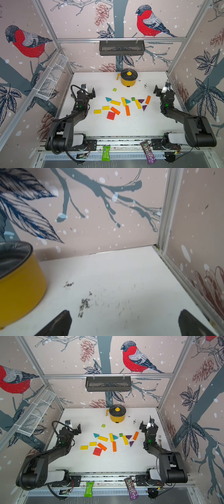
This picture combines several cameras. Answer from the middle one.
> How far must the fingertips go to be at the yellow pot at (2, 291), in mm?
257mm
